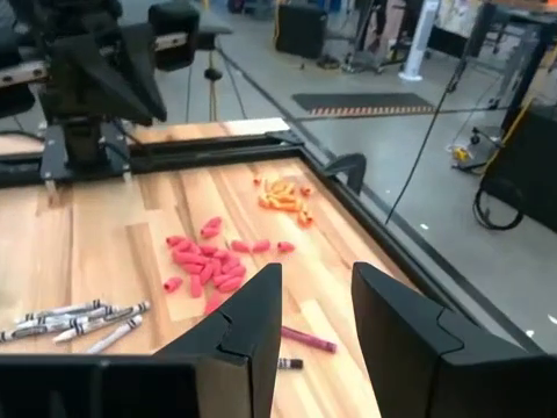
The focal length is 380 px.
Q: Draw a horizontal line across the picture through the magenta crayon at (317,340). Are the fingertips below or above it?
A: above
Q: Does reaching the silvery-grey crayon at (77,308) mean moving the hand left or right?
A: left
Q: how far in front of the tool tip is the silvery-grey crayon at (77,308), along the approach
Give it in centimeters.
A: ~23.0 centimeters
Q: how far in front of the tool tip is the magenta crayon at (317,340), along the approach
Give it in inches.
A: ~8.6 inches
